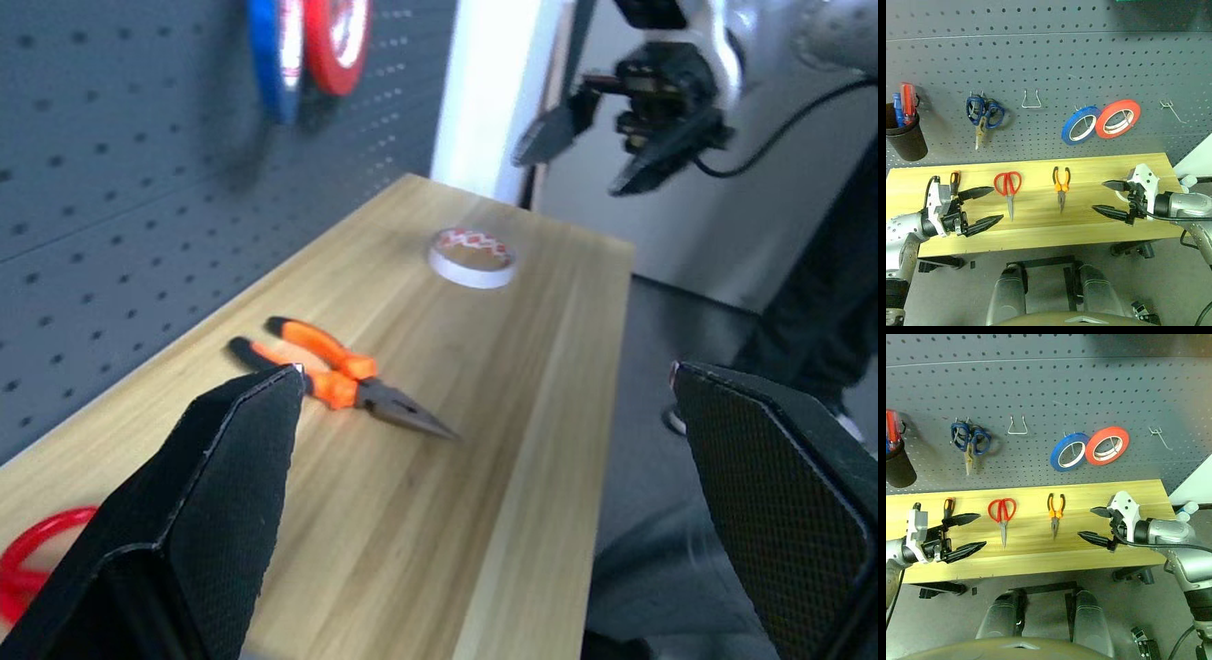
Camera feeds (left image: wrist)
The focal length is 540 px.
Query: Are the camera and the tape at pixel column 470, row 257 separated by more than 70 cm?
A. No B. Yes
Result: A.
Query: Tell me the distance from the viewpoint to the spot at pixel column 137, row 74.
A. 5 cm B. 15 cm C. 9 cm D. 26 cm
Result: D.
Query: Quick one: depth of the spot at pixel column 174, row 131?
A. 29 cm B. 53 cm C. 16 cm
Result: A.
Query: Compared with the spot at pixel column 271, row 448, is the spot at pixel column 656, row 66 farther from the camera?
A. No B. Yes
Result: B.
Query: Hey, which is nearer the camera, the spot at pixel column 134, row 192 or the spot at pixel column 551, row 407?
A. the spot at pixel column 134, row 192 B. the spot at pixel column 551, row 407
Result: A.
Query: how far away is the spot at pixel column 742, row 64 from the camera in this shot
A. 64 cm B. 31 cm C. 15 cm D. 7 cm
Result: B.
